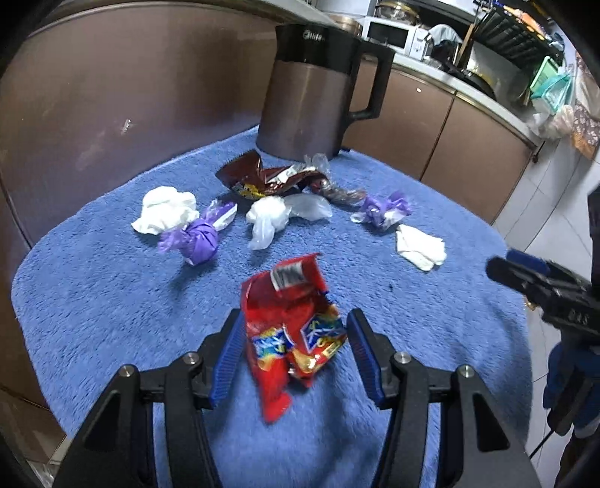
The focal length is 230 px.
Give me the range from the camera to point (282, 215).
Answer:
approximately 21.0 centimetres
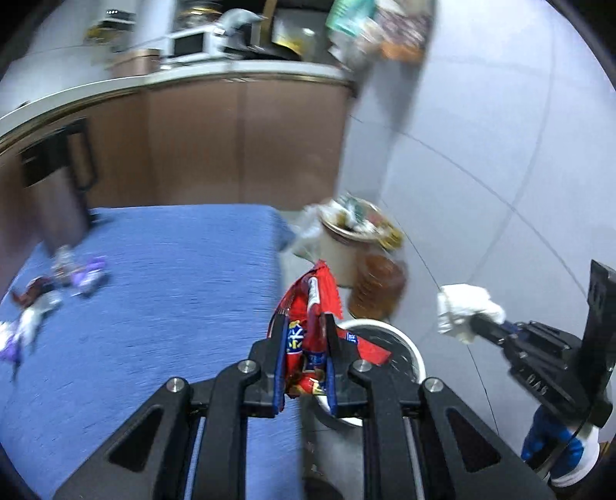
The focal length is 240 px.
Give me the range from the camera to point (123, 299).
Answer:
approximately 24.7 centimetres
